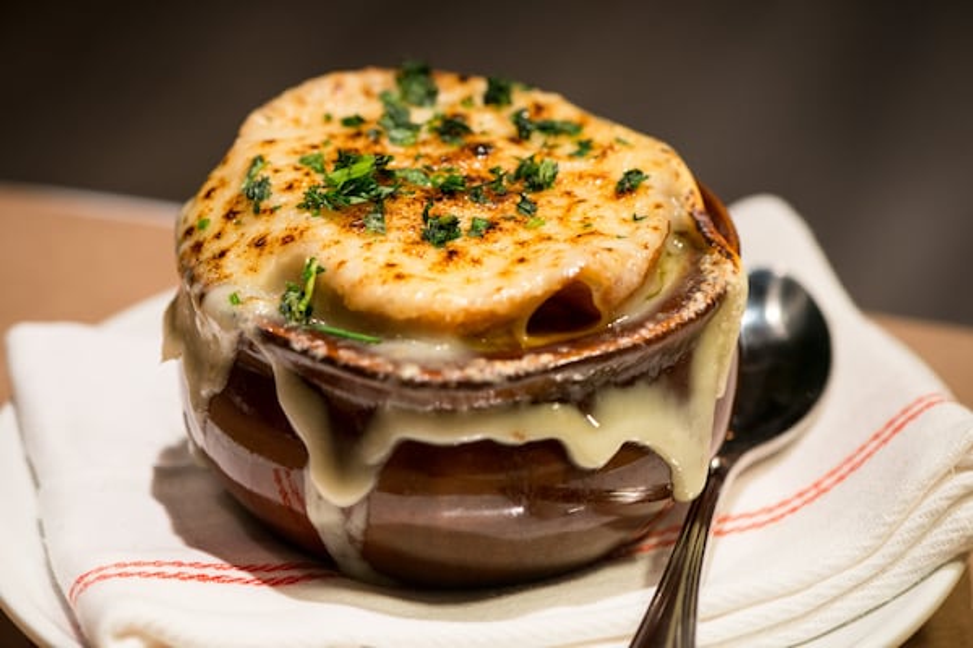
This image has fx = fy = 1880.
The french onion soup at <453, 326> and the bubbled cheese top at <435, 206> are 4.3 cm apart.
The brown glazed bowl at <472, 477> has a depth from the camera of 36.4 cm.
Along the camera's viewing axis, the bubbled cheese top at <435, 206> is 39.3 cm out.
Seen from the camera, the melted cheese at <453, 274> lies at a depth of 36.7 cm.
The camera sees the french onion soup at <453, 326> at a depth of 35.8 cm.
